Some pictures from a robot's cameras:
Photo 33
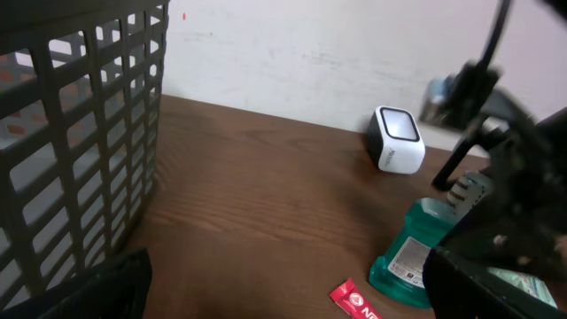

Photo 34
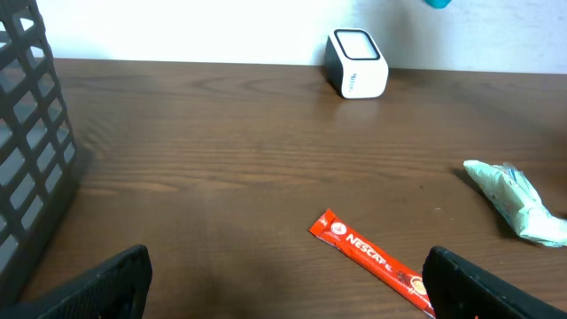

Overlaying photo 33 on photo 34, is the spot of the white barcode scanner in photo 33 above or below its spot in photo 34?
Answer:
below
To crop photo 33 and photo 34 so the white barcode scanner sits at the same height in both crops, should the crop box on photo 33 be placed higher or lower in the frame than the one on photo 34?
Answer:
lower
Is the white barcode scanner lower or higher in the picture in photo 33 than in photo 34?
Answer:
lower
